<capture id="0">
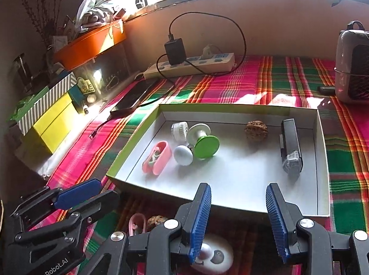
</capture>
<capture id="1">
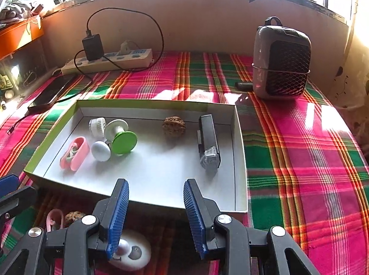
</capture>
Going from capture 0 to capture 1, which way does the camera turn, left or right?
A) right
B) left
A
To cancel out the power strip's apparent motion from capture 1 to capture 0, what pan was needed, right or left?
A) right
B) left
A
